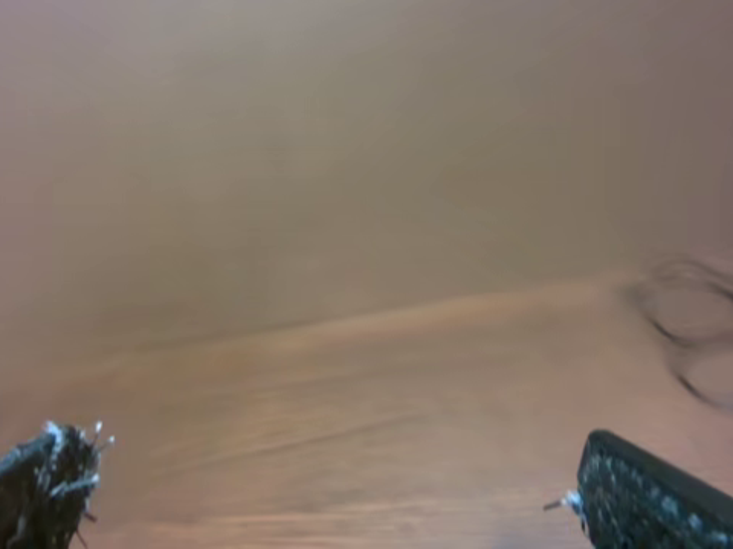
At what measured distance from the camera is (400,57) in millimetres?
662

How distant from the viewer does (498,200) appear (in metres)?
0.747

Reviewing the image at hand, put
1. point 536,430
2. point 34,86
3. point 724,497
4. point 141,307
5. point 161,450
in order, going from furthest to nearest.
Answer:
point 141,307, point 34,86, point 161,450, point 536,430, point 724,497

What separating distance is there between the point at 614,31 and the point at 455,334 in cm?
44.6

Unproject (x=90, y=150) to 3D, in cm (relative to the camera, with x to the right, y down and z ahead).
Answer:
(-42.3, -19.1, 73.3)

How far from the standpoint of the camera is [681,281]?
710 millimetres

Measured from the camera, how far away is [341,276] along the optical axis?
81.4 cm

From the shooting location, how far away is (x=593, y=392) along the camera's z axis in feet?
1.852

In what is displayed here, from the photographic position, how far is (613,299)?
2.332ft

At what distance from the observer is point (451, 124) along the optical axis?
70.0 cm

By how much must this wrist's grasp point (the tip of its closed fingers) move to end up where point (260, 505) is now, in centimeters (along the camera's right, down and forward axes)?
(-10.9, 21.3, 42.9)

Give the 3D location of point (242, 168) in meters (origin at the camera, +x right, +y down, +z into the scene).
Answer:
(-0.189, -0.161, 0.739)

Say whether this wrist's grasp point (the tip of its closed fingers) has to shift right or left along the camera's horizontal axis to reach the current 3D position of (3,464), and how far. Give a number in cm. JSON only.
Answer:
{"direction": "left", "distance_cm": 5.0}

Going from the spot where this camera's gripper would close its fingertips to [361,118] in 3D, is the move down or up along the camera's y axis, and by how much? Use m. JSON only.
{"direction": "up", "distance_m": 0.256}

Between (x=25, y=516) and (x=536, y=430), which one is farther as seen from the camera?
(x=536, y=430)

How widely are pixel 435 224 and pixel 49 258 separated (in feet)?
2.153

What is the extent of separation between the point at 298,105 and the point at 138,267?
391 millimetres

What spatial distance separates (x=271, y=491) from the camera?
0.538 meters

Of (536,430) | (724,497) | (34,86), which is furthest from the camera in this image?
(34,86)

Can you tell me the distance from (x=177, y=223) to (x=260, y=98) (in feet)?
0.803

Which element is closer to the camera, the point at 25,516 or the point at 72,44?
the point at 25,516

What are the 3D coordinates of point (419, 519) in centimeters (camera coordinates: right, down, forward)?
(4.9, 23.2, 47.1)

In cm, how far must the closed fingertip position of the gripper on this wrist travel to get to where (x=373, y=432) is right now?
51.3

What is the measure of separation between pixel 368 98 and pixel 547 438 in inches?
19.04

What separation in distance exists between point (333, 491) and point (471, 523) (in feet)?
0.474

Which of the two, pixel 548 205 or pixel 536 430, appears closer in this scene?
pixel 536 430

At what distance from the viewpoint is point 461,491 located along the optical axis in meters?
0.488
